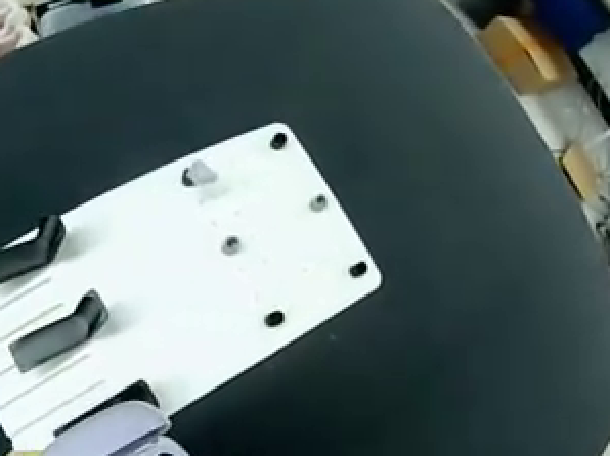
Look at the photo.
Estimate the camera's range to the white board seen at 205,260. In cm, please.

roughly 29.7 centimetres

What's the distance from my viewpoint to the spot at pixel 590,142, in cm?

roughly 213.2 centimetres

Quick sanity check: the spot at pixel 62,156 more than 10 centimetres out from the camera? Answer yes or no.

yes

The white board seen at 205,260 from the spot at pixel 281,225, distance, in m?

roughly 0.065 metres

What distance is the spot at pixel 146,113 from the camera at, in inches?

roughly 13.0 inches

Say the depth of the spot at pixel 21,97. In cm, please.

roughly 29.9 centimetres

